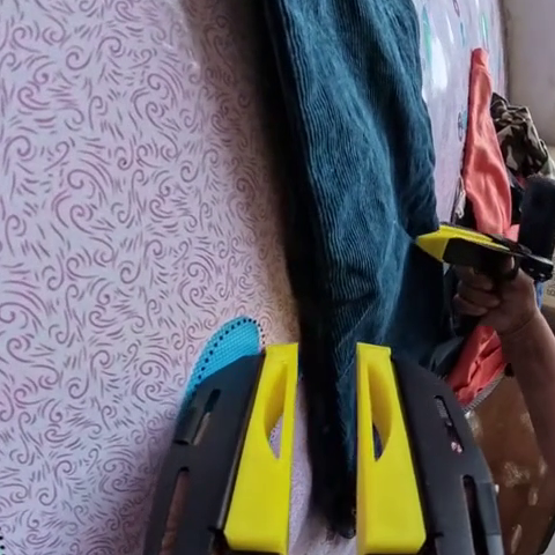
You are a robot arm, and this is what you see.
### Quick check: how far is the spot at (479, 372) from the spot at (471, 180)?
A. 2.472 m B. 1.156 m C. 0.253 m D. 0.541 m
D. 0.541 m

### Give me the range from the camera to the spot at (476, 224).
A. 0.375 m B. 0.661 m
B. 0.661 m

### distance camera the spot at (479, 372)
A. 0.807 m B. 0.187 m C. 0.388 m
A. 0.807 m

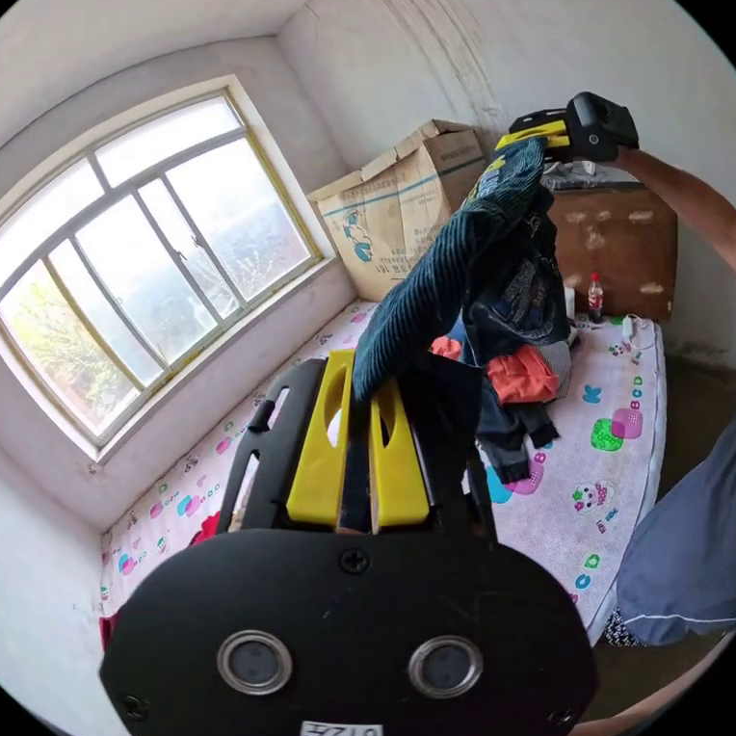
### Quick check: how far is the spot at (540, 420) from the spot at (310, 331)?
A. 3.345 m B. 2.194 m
B. 2.194 m

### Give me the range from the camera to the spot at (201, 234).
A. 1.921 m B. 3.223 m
A. 1.921 m

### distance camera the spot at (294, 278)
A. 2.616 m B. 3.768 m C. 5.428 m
A. 2.616 m

